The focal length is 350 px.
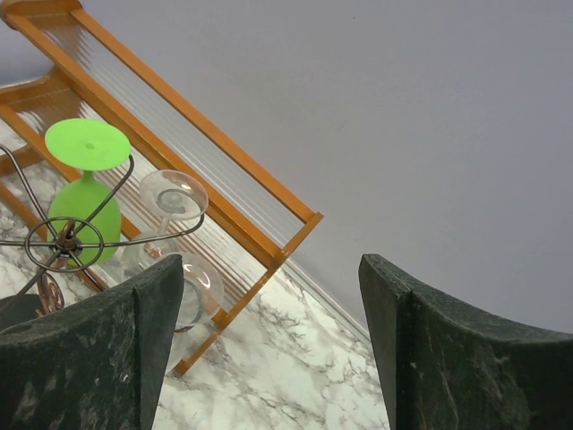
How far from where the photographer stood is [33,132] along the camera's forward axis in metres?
0.524

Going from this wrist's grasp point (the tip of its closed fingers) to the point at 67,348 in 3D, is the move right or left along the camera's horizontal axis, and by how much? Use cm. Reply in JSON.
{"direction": "left", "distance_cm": 3.6}

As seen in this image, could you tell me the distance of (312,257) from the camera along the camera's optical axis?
771 mm

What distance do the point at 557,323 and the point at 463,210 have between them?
234 millimetres

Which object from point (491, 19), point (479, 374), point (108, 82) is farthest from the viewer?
point (108, 82)

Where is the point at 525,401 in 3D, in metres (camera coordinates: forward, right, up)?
(0.054, 0.037, -0.029)

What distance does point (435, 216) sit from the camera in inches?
22.32

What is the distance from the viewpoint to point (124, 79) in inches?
19.94

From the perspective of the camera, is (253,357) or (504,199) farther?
(253,357)

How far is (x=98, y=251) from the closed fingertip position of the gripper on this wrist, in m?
0.235

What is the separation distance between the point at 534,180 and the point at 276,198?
0.346 metres

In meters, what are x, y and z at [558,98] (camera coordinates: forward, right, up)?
(0.409, 0.317, 0.139)

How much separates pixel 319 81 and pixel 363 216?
24.6 cm

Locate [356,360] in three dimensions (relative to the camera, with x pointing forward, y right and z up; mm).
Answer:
(721, 141, -295)

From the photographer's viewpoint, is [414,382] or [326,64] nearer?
[414,382]

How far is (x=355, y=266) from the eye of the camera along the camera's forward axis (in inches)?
28.49

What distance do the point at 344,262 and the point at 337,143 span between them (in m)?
0.254

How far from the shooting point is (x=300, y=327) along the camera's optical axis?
0.709 metres

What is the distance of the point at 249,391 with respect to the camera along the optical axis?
1.955 ft

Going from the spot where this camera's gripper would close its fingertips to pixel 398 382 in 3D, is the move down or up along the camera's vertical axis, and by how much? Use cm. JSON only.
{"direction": "down", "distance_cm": 3.0}

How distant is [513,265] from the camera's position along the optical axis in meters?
0.537

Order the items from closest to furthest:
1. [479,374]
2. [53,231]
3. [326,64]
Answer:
[479,374], [53,231], [326,64]

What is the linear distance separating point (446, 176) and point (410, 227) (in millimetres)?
113

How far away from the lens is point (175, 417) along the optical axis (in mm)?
530

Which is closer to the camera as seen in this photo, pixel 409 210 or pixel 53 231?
pixel 53 231

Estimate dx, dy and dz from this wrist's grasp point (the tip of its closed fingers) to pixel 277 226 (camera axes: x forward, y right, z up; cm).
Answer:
(32.8, -0.7, 0.5)

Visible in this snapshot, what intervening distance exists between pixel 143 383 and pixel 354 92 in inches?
20.48
